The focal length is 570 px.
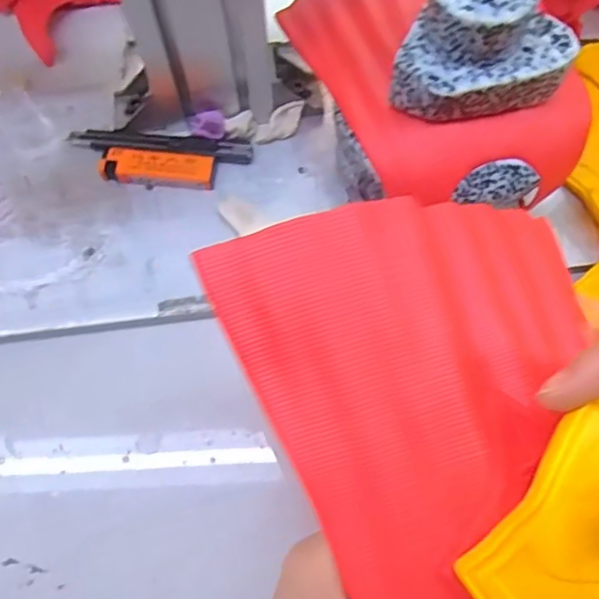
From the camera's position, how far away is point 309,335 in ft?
0.618

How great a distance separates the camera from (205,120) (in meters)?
0.405

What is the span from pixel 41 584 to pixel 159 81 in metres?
0.316

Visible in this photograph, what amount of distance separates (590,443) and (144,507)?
0.863ft

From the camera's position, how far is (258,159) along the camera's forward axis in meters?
0.417

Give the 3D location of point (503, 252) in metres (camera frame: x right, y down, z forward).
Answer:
(0.085, -0.020, 0.237)

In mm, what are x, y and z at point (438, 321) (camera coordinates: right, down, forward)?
(49, 8, 200)

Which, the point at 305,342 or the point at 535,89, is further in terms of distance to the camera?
the point at 535,89

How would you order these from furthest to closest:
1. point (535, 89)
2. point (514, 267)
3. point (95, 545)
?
point (95, 545) → point (535, 89) → point (514, 267)

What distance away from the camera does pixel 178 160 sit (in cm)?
40.1

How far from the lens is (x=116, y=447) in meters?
0.352

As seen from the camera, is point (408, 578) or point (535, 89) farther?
point (535, 89)

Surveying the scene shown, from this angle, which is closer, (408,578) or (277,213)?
(408,578)

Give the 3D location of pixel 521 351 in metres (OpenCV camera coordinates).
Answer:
(0.085, 0.020, 0.218)

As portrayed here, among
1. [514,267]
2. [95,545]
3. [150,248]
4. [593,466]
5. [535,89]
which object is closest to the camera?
[593,466]

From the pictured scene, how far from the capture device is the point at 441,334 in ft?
0.652

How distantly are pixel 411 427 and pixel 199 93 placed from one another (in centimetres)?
30.0

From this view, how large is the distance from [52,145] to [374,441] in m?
0.352

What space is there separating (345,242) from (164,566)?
0.787ft

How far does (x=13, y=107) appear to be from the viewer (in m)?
0.407

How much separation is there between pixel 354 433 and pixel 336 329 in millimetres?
34

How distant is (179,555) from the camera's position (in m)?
0.332

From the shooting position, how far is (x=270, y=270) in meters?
0.188
